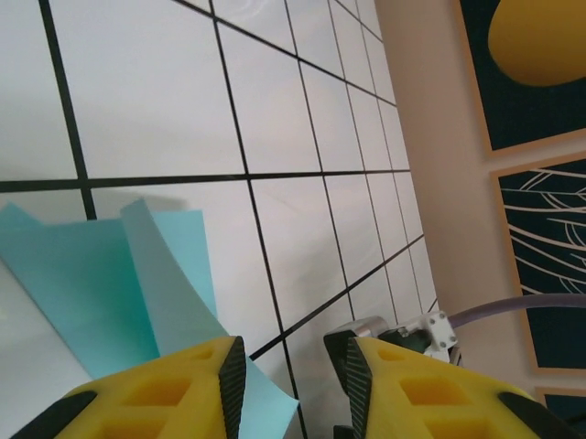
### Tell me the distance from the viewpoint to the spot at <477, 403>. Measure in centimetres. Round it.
That's 6 centimetres.

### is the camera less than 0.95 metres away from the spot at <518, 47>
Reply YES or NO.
YES

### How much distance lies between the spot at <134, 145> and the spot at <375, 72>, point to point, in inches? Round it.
approx 17 inches

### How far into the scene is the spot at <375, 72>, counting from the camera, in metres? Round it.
0.50 metres or so.

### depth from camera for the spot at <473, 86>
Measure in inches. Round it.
I'd say 22 inches.

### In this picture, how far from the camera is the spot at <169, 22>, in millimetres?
It's 189 millimetres away.

